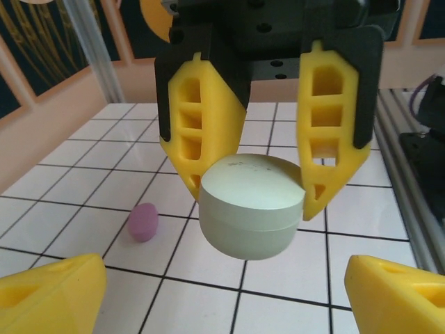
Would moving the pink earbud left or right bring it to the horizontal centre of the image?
right
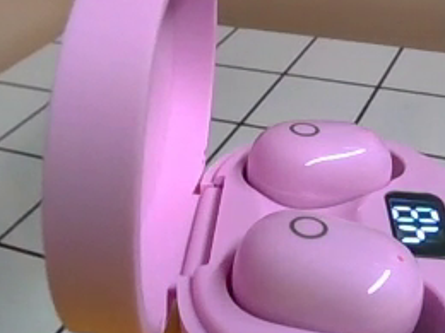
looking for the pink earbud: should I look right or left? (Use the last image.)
right
